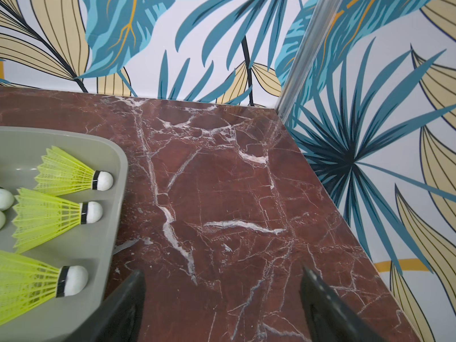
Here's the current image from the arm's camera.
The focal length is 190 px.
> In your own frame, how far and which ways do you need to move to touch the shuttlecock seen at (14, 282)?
179 mm to the left, 67 mm down and 43 mm forward
